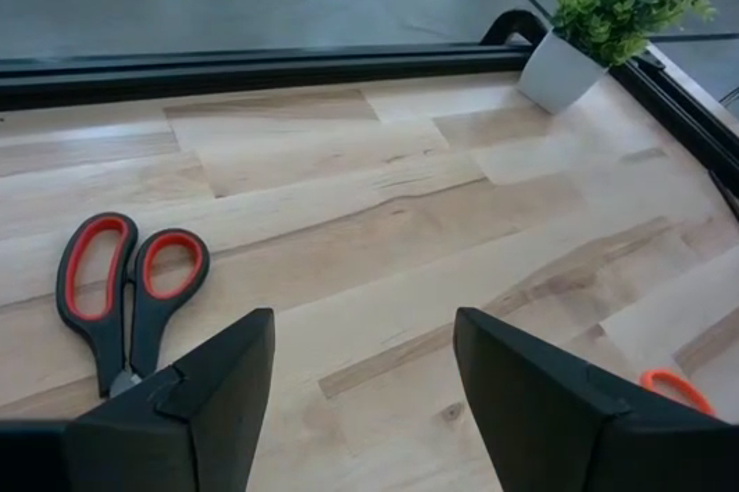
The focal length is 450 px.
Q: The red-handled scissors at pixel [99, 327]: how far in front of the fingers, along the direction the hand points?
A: 3.8in
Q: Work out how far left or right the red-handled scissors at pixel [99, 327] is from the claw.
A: 4.8in left
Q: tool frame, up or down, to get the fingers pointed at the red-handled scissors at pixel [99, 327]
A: down
